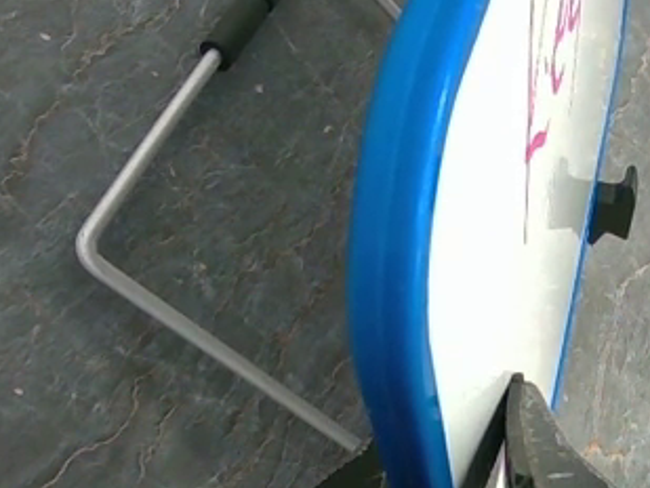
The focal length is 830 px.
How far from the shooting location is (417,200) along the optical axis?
0.198 ft

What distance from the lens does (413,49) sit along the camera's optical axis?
6.5 centimetres

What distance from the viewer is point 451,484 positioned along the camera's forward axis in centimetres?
8.8

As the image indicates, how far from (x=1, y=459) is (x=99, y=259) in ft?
0.174

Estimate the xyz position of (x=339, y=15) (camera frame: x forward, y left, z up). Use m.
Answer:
(0.298, -0.006, 0.080)

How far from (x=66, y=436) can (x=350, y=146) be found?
0.131 metres

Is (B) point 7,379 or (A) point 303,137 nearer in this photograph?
(B) point 7,379

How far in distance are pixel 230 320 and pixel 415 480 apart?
158 mm

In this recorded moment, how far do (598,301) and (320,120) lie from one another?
149 millimetres

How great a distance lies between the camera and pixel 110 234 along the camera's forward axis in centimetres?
22.3

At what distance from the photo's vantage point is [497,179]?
9.7cm

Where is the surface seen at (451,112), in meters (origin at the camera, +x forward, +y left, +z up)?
(0.064, -0.010, 0.010)

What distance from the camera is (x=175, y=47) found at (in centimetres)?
25.3

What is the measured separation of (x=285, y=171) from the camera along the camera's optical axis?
0.262m

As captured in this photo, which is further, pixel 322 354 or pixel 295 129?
pixel 295 129

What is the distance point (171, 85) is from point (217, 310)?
2.60 inches

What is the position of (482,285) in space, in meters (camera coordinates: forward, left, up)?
(0.097, -0.019, -0.005)

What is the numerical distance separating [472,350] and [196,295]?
14.6cm

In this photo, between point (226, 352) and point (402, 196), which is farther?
point (226, 352)

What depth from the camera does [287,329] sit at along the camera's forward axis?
245 millimetres

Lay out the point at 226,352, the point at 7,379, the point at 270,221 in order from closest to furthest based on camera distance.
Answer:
the point at 7,379 → the point at 226,352 → the point at 270,221

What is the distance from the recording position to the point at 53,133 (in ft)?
0.733

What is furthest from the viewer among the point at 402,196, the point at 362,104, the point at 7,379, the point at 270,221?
the point at 362,104
